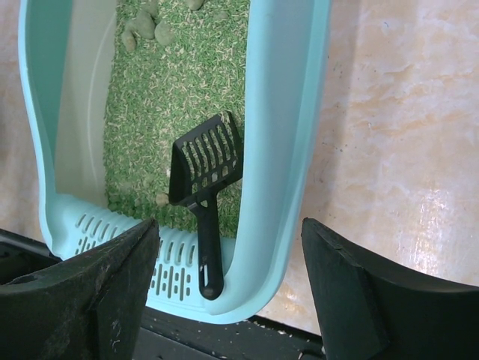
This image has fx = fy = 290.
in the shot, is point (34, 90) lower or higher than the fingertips higher
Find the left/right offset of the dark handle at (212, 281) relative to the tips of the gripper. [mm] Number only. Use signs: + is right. -19
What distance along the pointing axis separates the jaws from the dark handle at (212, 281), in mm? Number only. 15
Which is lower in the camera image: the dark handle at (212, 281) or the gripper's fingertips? the dark handle at (212, 281)
